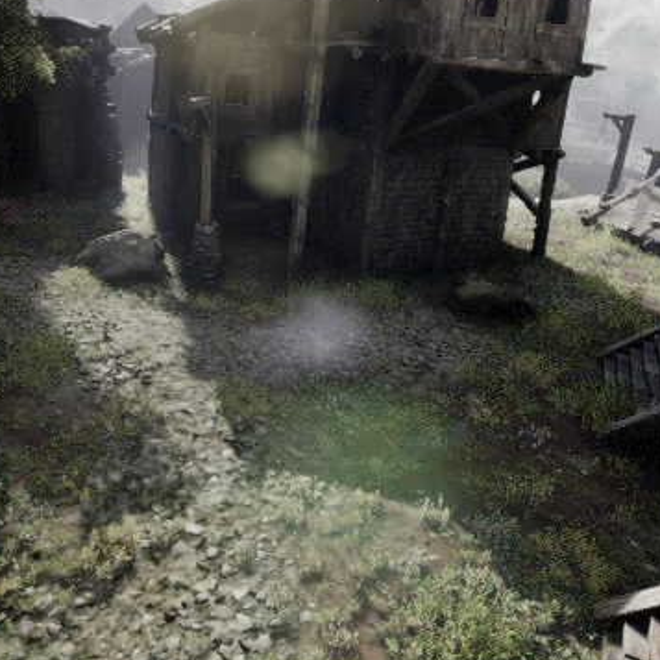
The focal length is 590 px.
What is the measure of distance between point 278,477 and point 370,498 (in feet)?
4.92

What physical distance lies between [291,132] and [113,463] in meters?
11.8

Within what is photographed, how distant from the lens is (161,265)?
16094 millimetres

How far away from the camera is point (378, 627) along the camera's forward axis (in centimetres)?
781

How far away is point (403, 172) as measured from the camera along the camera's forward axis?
1731cm

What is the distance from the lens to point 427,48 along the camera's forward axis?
46.5 ft

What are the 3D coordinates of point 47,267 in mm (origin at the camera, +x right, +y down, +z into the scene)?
(-7629, -1727, 15480)

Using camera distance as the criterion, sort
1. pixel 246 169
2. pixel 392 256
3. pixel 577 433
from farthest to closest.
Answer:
pixel 246 169
pixel 392 256
pixel 577 433

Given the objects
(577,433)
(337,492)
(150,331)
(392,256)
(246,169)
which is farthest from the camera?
(246,169)

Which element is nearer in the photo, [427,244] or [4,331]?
[4,331]

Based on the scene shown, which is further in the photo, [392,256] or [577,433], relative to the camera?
[392,256]

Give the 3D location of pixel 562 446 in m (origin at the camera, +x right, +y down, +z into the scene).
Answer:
(4.27, 2.05, 11.65)

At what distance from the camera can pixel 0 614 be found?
728 centimetres

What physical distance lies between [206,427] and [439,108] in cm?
1168

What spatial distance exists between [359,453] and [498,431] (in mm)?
2897

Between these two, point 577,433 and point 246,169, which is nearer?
point 577,433

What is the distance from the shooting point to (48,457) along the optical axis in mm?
9536

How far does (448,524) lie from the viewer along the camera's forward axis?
9.56m

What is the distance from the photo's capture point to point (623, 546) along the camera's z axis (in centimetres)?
960

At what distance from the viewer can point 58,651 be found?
7.13 metres

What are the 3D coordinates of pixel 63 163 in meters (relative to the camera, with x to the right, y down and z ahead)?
(-10.55, -6.60, 22.17)

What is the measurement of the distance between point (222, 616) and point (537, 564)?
14.5 ft

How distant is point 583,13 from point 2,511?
1724cm
